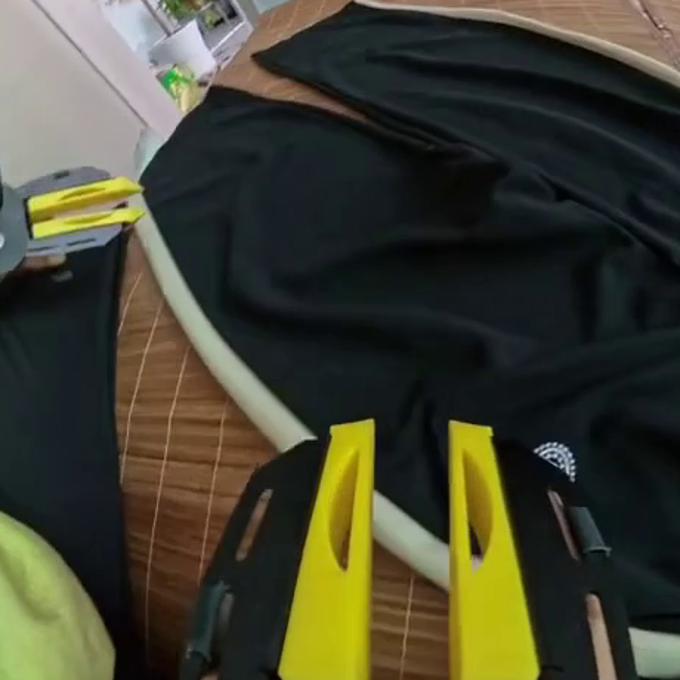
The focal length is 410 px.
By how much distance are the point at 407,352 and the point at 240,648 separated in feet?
0.742

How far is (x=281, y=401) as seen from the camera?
293 mm

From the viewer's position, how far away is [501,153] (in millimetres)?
315

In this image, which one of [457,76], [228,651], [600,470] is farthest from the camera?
[457,76]

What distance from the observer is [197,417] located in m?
0.341

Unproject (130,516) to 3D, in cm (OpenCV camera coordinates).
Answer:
(-20.5, 15.2, 34.6)

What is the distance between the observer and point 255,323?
343 mm

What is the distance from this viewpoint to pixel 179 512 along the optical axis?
314 millimetres

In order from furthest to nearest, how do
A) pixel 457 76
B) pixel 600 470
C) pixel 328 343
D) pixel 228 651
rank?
pixel 457 76 > pixel 328 343 > pixel 600 470 > pixel 228 651

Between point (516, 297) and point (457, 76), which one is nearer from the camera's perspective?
point (516, 297)

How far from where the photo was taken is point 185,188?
51.3 cm

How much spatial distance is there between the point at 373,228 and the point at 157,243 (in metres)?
0.270

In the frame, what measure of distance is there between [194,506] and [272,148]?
1.280ft

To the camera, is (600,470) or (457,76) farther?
(457,76)

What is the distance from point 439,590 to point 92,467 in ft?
1.169

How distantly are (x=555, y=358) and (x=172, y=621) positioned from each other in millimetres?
357

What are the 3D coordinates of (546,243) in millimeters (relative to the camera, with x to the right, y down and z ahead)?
(136, -72, 262)

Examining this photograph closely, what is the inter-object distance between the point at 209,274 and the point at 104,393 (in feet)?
0.560

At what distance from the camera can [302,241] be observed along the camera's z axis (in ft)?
1.193

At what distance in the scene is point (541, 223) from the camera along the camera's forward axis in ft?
0.870

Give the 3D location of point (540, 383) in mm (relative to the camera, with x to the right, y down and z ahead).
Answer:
(117, 22, 223)

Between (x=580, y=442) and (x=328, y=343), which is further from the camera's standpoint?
(x=328, y=343)

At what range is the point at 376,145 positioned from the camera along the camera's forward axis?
39.6 centimetres
